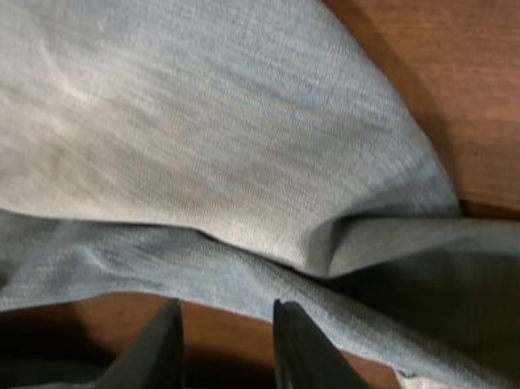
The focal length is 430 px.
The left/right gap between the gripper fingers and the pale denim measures 5.1 centimetres to the left.
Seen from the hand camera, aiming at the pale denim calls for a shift up.
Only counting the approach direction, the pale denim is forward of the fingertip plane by 9.8 centimetres.
